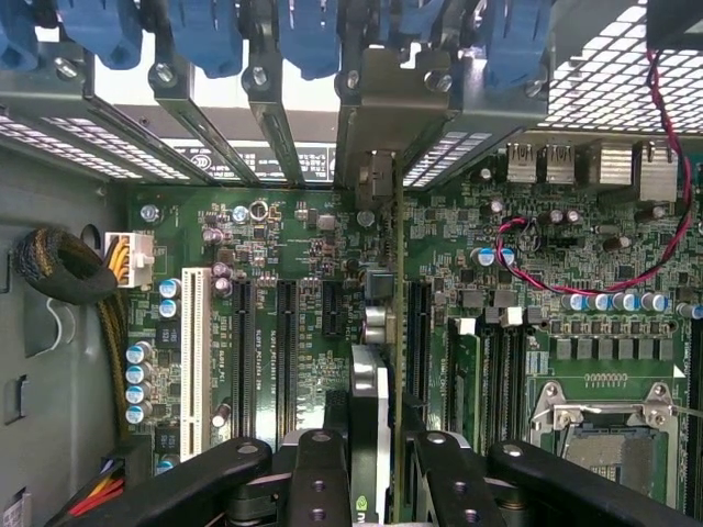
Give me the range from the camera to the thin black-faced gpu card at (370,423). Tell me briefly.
Maybe 13.2 centimetres.
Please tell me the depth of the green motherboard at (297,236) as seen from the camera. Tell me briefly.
I'd say 20.3 centimetres.
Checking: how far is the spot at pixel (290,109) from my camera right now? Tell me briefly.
Roughly 10.4 centimetres.
